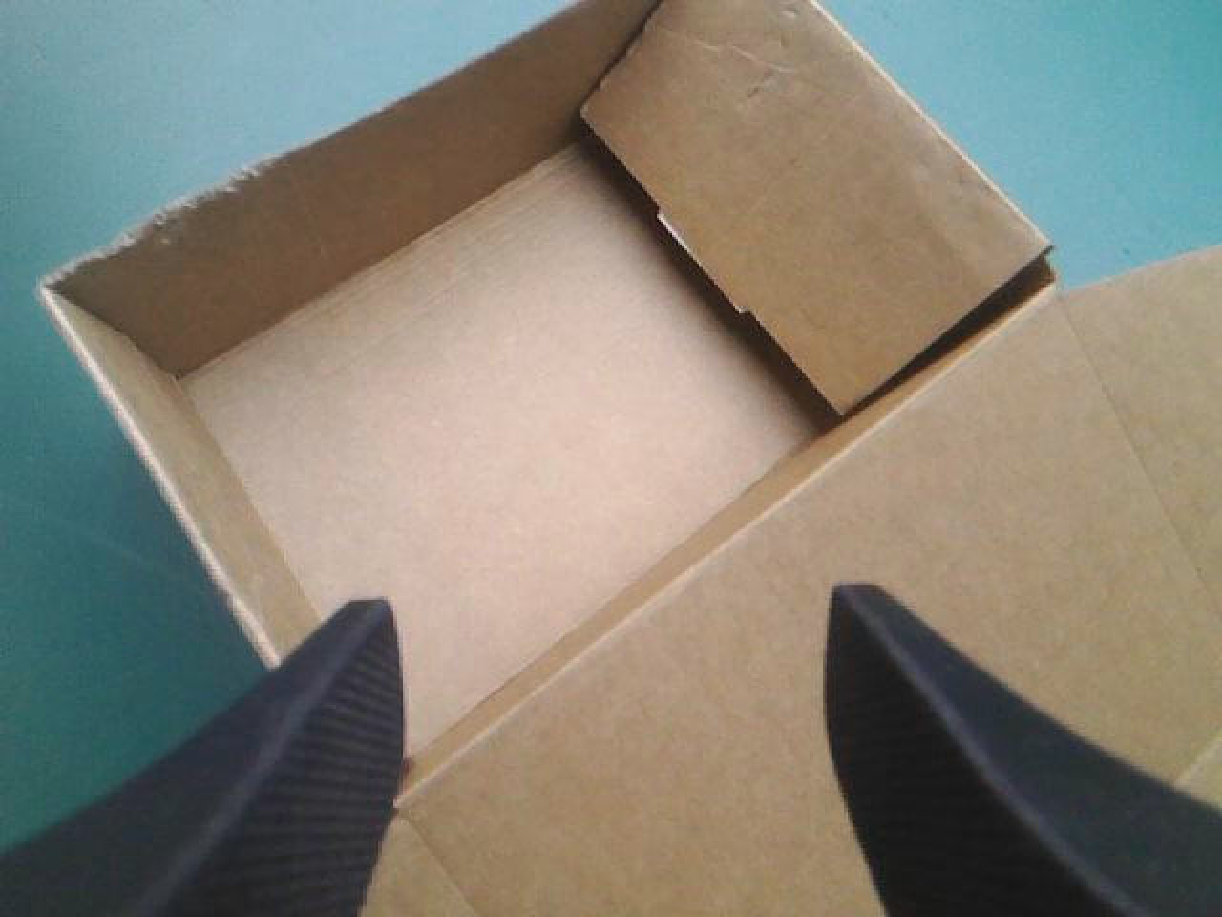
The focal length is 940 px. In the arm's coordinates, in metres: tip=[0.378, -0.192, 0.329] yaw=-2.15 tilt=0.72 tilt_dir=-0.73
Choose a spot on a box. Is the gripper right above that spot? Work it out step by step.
Box: pixel (493, 383)
Where the gripper would land: (528, 722)
Error right in the picture: about -0.015 m
Error up in the picture: about 0.137 m
Picture right, in the arm's axes = (cos(yaw), sin(yaw)) = (cos(-2.15), sin(-2.15)) = (-0.547, -0.837)
Picture up, in the arm's axes = (-sin(yaw), cos(yaw)) = (0.837, -0.547)
Move = error right * picture right + error up * picture up = -0.015 * (-0.547, -0.837) + 0.137 * (0.837, -0.547) = (0.123, -0.062) m
Goal = tip + move = (0.378, -0.192) + (0.123, -0.062) = (0.501, -0.254) m
Length of the move = sqrt(0.123^2 + (-0.062)^2) = 0.138 m
Lined up (within 0.02 m)? 0.138 >= 0.02, so no
